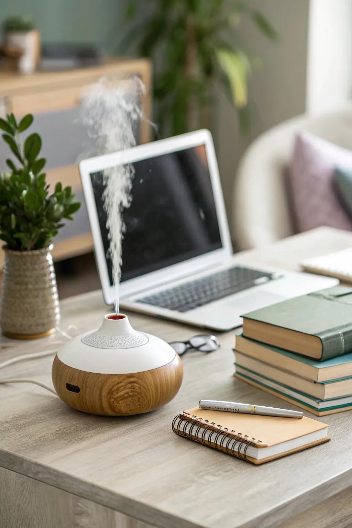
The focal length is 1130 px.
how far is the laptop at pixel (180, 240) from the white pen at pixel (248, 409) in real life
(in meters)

approximately 0.61 m

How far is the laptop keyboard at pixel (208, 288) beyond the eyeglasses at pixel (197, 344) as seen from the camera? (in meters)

approximately 0.26 m

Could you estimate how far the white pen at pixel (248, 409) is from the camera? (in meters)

approximately 1.42 m

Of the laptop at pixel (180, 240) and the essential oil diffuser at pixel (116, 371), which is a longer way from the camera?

the laptop

